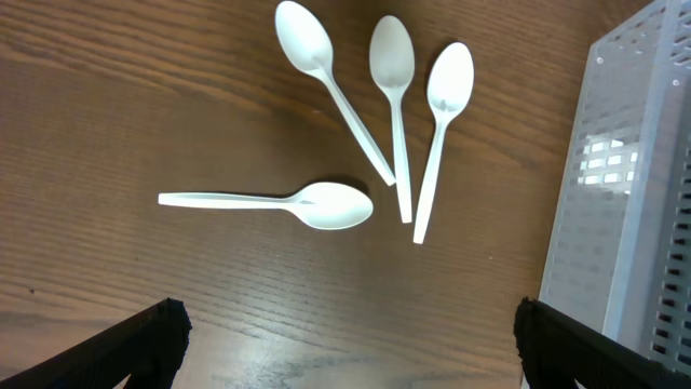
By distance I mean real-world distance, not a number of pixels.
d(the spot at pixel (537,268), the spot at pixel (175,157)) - 32 cm
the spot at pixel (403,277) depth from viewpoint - 29 cm
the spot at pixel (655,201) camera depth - 32 cm
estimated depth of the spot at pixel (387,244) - 29 cm
